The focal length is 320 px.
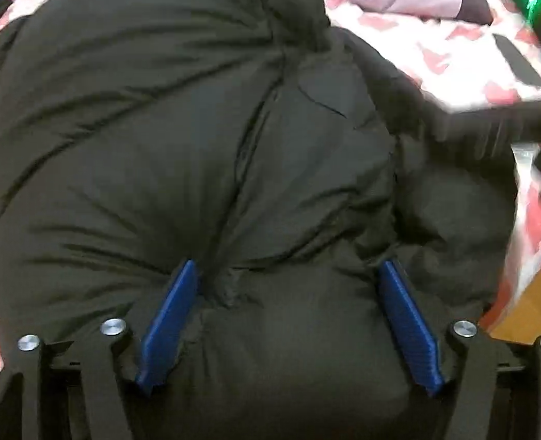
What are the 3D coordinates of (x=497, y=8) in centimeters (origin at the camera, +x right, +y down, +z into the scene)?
(47.0, -42.4, 42.8)

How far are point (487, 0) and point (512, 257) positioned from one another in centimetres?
56.7

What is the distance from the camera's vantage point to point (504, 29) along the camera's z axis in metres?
0.411

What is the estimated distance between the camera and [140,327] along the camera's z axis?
3.27 inches

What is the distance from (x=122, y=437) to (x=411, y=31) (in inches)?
20.64

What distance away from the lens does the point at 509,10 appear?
432mm

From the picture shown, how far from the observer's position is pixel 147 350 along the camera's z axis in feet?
0.245

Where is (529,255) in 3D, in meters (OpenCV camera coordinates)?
(0.260, 0.045, 0.246)

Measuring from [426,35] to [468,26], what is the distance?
12.8 cm

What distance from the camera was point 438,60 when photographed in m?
0.338

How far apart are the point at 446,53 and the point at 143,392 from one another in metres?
0.473

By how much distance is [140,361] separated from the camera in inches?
2.83

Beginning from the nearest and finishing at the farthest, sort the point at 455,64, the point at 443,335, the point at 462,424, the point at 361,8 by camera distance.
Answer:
the point at 462,424 < the point at 443,335 < the point at 455,64 < the point at 361,8

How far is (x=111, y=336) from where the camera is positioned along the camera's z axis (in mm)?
74

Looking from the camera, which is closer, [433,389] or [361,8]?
[433,389]

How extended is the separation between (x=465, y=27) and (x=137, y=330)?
60.1cm

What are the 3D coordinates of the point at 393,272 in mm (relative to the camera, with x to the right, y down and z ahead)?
(42, 19, 105)

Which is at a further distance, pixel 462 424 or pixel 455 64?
pixel 455 64

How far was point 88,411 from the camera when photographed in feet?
0.165

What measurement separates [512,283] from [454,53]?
31.2 cm

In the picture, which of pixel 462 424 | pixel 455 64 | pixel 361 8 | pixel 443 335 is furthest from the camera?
pixel 361 8

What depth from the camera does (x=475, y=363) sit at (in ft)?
0.195
